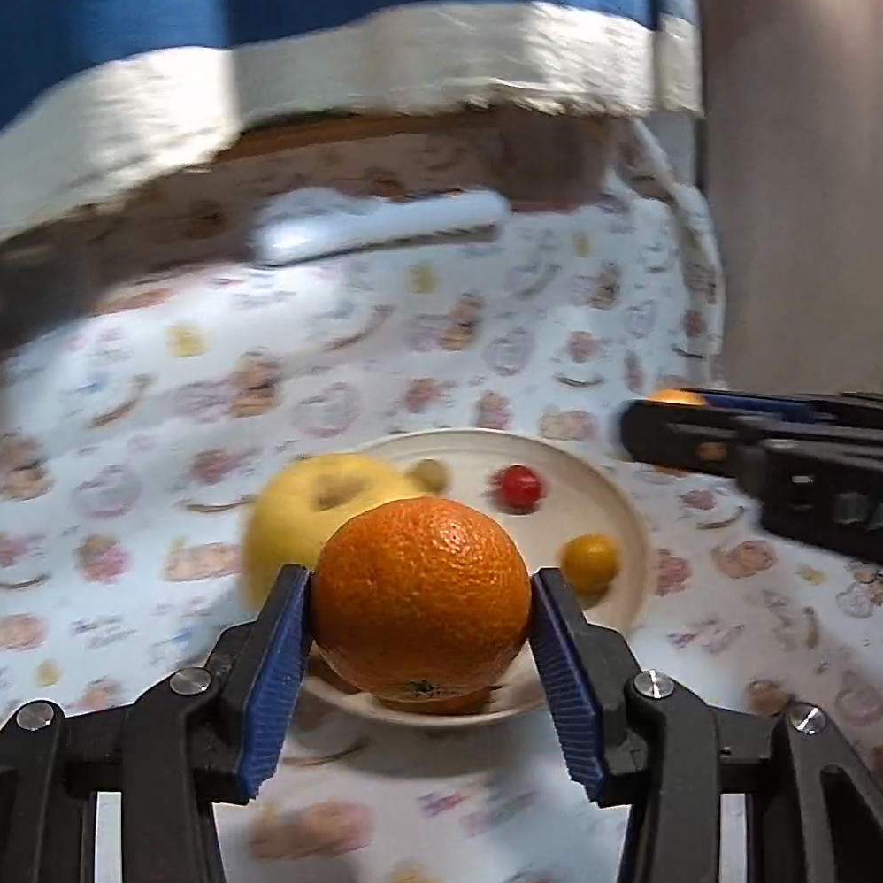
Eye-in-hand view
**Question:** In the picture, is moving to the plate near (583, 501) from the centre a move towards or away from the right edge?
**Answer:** towards

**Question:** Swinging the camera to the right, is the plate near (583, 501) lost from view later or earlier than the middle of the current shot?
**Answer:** later

